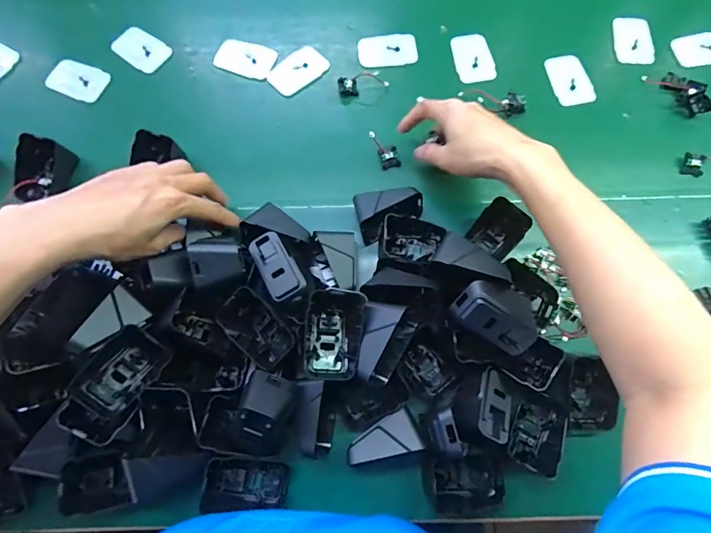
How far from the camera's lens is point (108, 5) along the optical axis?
669 mm

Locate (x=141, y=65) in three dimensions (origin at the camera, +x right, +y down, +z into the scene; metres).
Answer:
(-0.260, -0.245, 0.528)

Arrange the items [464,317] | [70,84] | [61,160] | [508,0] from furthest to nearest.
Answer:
1. [508,0]
2. [70,84]
3. [61,160]
4. [464,317]

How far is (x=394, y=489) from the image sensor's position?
1.238 feet

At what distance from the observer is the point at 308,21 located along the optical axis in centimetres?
57.7

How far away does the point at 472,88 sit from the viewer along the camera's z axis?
492 millimetres

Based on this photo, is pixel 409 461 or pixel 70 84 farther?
pixel 70 84

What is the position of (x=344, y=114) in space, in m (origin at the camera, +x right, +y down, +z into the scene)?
(-0.012, -0.182, 0.505)

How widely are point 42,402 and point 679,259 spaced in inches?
24.45

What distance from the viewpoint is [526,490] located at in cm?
36.5

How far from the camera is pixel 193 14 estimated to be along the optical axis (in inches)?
26.73

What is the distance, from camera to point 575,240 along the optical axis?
0.283 meters

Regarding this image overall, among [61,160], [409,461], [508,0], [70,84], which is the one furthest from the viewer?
[508,0]

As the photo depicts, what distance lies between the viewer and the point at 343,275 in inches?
15.26

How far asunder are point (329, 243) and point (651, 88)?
436mm

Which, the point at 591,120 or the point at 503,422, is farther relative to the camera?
the point at 591,120

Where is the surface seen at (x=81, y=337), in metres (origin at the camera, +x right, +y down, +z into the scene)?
(-0.211, 0.055, 0.337)

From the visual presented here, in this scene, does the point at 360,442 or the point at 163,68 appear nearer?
the point at 360,442

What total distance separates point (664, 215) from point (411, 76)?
325mm

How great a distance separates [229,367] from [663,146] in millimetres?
526

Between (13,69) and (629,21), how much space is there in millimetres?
799

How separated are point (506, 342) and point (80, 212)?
0.333 metres

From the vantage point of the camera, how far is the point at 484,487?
36.5cm
